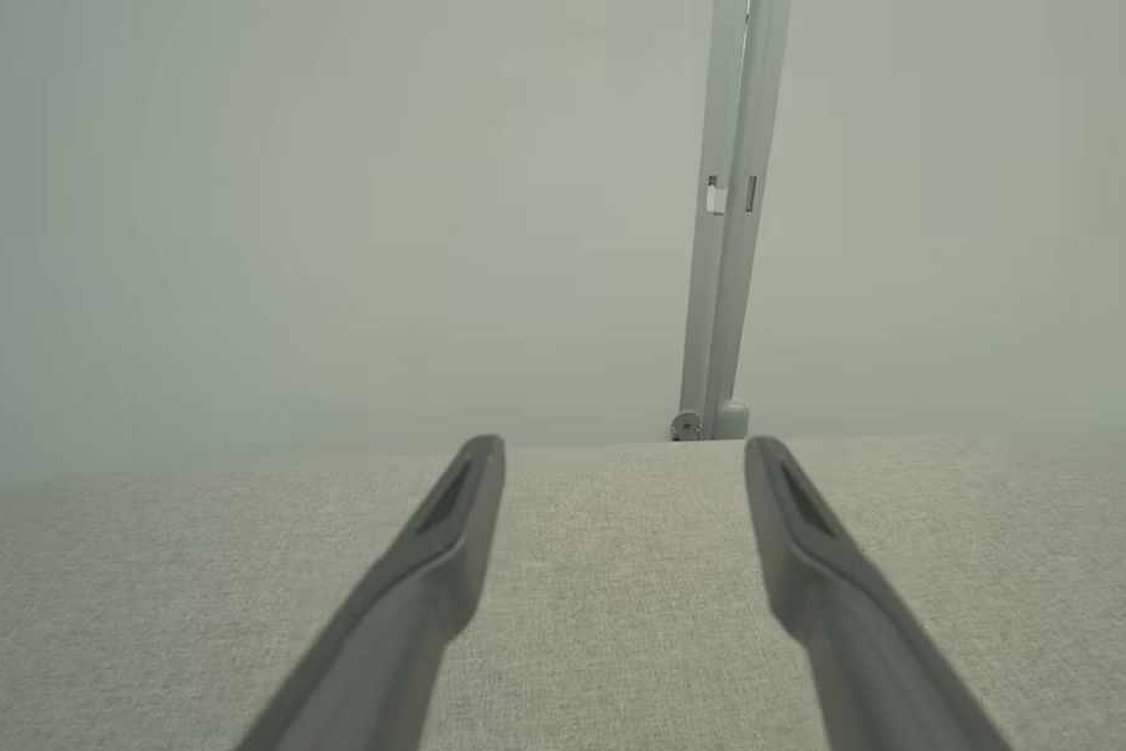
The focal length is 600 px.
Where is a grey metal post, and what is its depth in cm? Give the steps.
Pixel: (727, 246)
Edge pixels: (696, 215), (760, 221)
Size in pixels = √((760 − 696)² + (221 − 215)²) = 64 px
Physical size ≈ 7.0 cm
Depth = focal length × physical size / size in pixels = 600 × 7.0 / 64 = 65.6 cm
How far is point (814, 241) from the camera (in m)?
0.647
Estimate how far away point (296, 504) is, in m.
0.327
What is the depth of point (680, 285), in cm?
64.3
